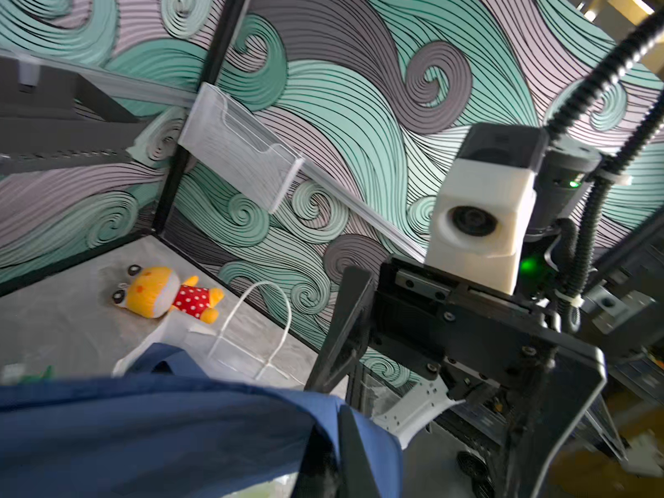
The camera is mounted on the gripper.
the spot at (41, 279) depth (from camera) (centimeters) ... 57.1
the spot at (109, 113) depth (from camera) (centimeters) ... 42.4
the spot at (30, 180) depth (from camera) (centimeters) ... 48.9
